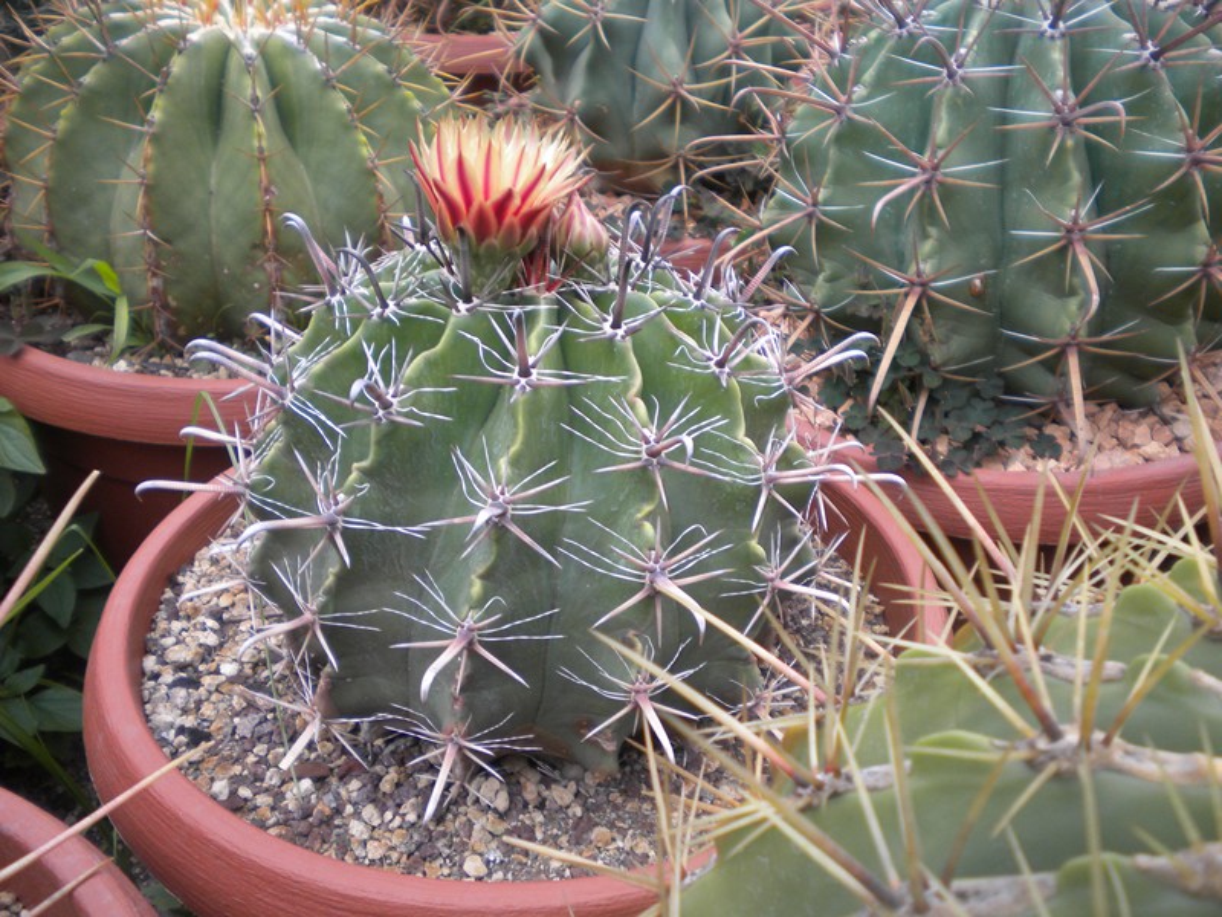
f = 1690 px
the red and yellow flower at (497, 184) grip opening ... 51 millimeters
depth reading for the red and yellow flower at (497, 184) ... 537 millimeters
